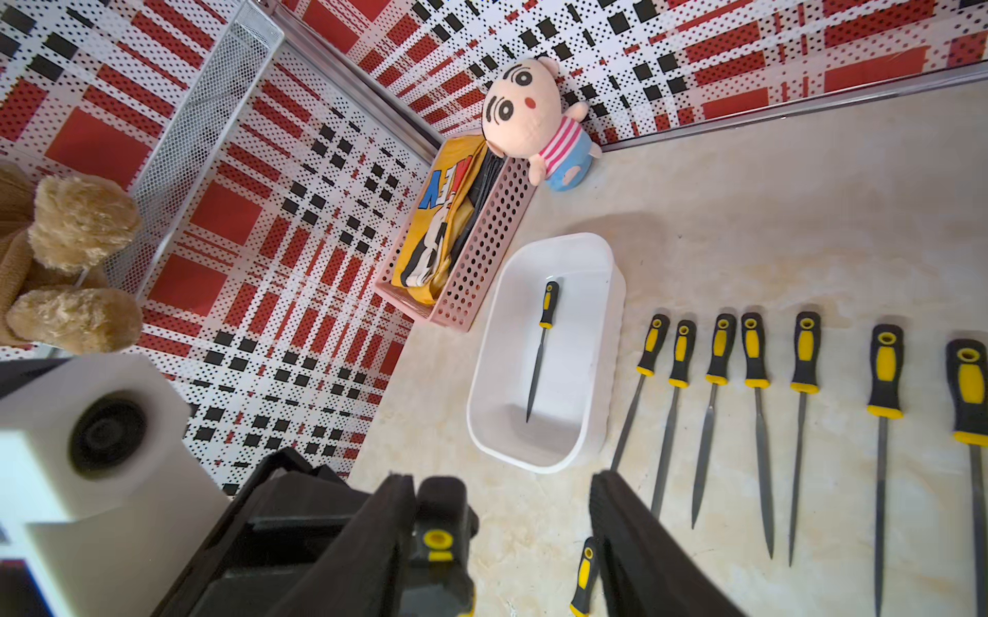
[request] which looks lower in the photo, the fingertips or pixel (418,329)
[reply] the fingertips
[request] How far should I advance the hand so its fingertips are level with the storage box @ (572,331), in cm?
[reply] 32.0 centimeters
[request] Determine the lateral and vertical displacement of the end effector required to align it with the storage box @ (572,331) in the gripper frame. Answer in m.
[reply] right: 0.094 meters, down: 0.139 meters
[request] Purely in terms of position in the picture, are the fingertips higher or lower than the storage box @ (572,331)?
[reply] lower
